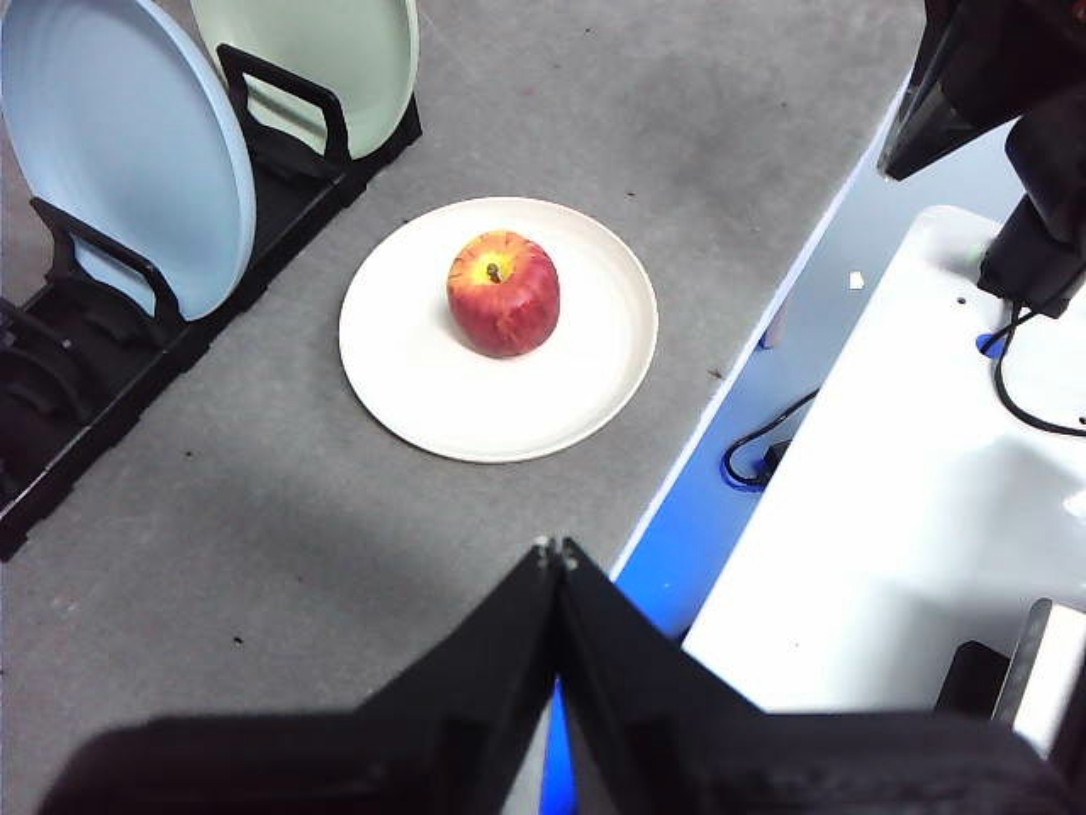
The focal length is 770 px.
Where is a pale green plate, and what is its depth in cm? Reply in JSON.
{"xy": [324, 51], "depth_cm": 54.0}
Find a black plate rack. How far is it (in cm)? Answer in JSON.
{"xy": [102, 391], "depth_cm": 46.5}
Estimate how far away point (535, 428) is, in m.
0.474
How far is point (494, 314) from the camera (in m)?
0.459
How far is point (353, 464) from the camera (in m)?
0.468
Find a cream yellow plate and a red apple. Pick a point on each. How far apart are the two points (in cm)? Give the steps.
Cream yellow plate: pixel (409, 382), depth ≈ 49.2 cm
Red apple: pixel (504, 294), depth ≈ 45.6 cm
Gap across the image ≈ 8.1 cm
Depth gap = 49.2 - 45.6 = 3.6 cm
Total distance = √(gap across the image² + depth gap²) = √(8.1² + 3.6²) = 8.9 cm
